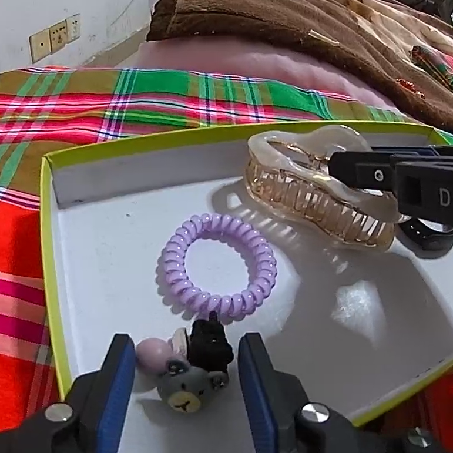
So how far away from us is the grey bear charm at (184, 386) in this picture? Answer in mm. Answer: 116
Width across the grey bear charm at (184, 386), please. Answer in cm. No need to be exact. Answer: 2
